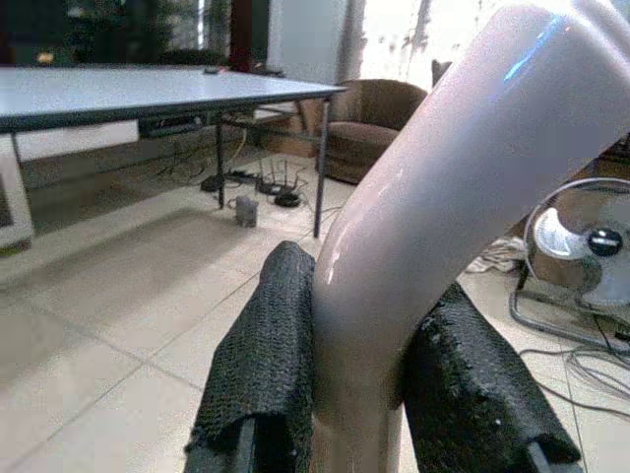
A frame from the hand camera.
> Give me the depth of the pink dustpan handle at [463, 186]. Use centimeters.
~6.1 centimeters
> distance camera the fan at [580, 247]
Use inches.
~46.8 inches
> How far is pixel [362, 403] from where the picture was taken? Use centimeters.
~7.6 centimeters
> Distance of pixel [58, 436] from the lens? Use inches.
~31.8 inches
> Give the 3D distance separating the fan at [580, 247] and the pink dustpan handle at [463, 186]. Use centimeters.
~137.1 centimeters
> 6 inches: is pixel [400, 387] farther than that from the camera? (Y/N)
N
